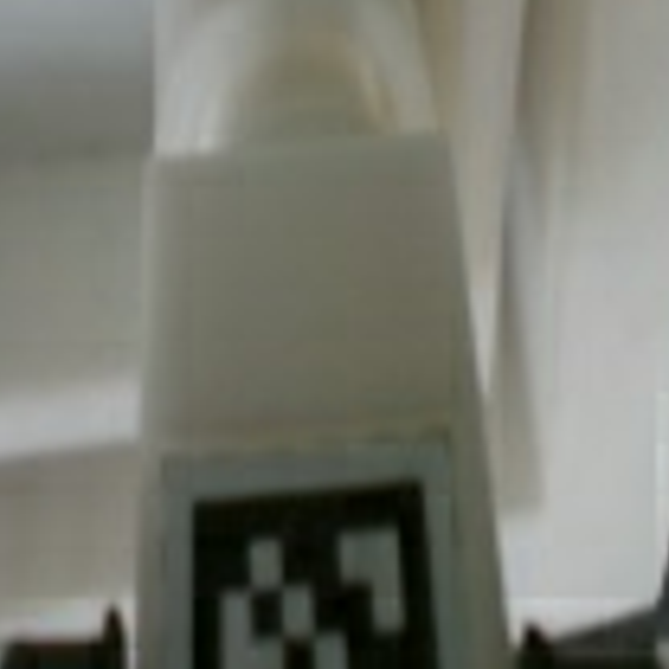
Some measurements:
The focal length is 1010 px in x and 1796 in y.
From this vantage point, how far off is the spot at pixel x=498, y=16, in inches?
4.8 in
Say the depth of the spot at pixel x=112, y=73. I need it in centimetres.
14.2 cm
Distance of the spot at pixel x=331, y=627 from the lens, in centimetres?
7.5 cm
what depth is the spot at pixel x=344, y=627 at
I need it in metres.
0.075 m
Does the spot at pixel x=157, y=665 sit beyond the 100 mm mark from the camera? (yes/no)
no
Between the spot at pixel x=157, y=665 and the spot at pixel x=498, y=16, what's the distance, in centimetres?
6.7 cm
